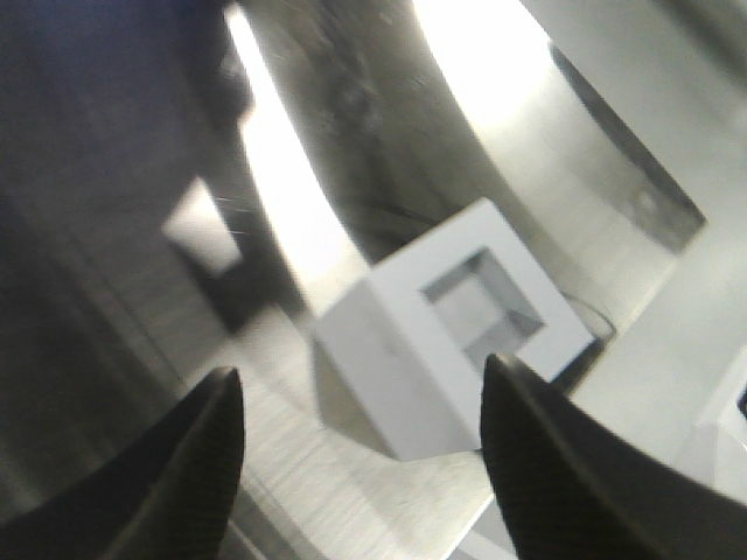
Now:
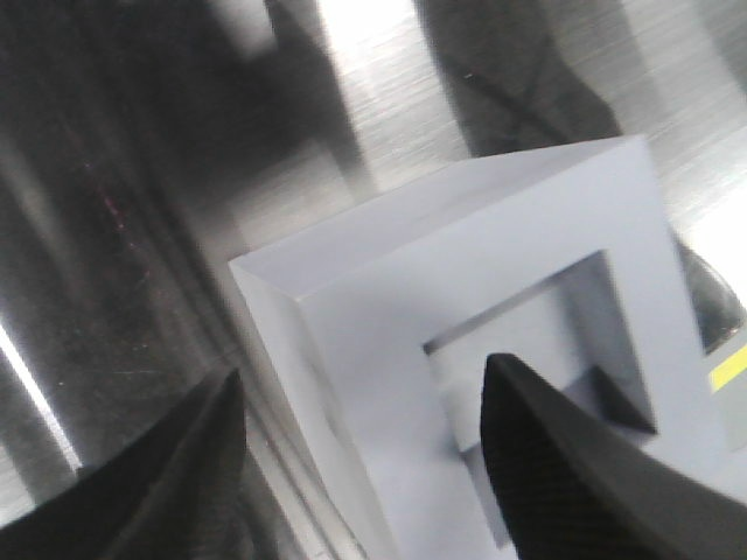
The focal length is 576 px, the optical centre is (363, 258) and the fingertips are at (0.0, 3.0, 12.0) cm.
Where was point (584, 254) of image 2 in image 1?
[479, 248]
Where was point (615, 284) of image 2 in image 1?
[500, 261]
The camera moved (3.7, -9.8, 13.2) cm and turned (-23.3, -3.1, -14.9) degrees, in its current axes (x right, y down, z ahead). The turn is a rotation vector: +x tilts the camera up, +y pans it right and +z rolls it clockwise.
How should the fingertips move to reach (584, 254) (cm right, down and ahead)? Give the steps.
Same point in image 1: (479, 248)
Lens distortion: small
With the camera's turn undone = (479, 248) rotated by (23.3, 3.1, 14.9) degrees = (554, 39)
Shift in y = 39 - 254 = -215 px
Pixels from centre = 39 - 258 = -219 px
Depth = (focal length * move down - pixels from centre * move ahead) / shift = (576 * (-9.8) - (-219) * 13.2) / (-215) = (-5644.8 - (-2890.8)) / (-215) = -2754 / (-215) = 12.8 cm
Right of the camera = (x - centre x) * depth / focal length = (584 - 363) * 12.8 / 576 = 4.9 cm
Down from the camera = (y - centre y) * depth / focal length = (254 - 258) * 12.8 / 576 = -0.1 cm
Offset = (right, down, depth) - fingertips = (4.9, -0.1, 12.8) - (0.0, 3.0, 12.0) = (4.9, -3.1, 0.8) cm
Between the fingers? no
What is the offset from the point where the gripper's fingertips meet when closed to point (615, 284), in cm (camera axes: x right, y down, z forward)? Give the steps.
Same point in image 1: (500, 261)
Lens distortion: small
With the camera's turn undone = (500, 261) rotated by (23.3, 3.1, 14.9) degrees = (571, 59)
Shift in y = 59 - 284 = -225 px
Pixels from centre = 59 - 258 = -199 px
Depth = (focal length * move down - pixels from centre * move ahead) / shift = (576 * (-9.8) - (-199) * 13.2) / (-225) = (-5644.8 - (-2626.8)) / (-225) = -3018 / (-225) = 13.4 cm
Right of the camera = (x - centre x) * depth / focal length = (615 - 363) * 13.4 / 576 = 5.9 cm
Down from the camera = (y - centre y) * depth / focal length = (284 - 258) * 13.4 / 576 = 0.6 cm
Offset = (right, down, depth) - fingertips = (5.9, 0.6, 13.4) - (0.0, 3.0, 12.0) = (5.9, -2.4, 1.4) cm
Between the fingers? no
